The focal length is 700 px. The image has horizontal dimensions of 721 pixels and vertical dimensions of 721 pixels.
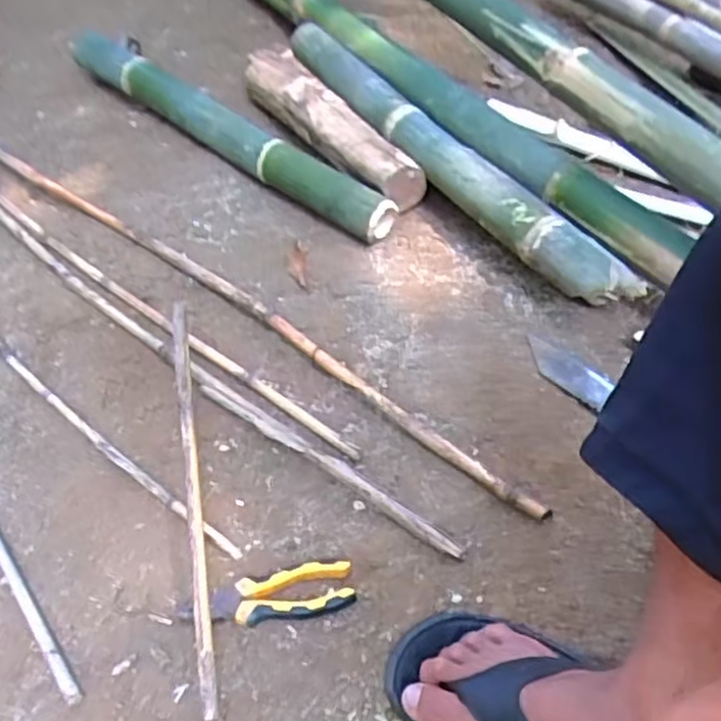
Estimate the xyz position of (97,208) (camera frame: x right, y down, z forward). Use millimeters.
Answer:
(-368, -212, 981)

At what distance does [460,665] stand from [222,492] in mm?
306

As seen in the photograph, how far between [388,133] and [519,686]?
0.763 meters

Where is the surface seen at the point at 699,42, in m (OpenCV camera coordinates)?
(0.583, -0.548, 1.208)

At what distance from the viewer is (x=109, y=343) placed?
852 mm

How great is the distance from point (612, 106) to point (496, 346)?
0.316 meters

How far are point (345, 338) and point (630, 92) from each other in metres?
0.449

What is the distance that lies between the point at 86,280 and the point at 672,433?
2.402ft

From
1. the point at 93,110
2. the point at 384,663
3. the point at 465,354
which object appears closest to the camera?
the point at 384,663

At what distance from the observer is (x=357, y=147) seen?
3.262 feet

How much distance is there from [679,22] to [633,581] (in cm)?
102.8

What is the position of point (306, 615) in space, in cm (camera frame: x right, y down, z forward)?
(-4.8, 22.7, 62.5)

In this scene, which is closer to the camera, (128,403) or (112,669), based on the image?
(112,669)

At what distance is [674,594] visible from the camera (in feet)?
1.449

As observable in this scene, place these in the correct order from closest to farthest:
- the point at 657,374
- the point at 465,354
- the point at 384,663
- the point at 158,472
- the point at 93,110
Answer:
the point at 657,374, the point at 384,663, the point at 158,472, the point at 465,354, the point at 93,110

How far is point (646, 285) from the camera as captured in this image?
3.058 ft

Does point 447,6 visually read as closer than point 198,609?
No

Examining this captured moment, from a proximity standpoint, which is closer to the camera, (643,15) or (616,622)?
(616,622)

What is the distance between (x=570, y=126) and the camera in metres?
1.156

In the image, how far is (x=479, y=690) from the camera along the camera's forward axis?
0.538m

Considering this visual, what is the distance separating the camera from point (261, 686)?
58.6cm

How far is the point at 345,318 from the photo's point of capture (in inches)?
34.28

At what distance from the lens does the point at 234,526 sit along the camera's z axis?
0.714 m
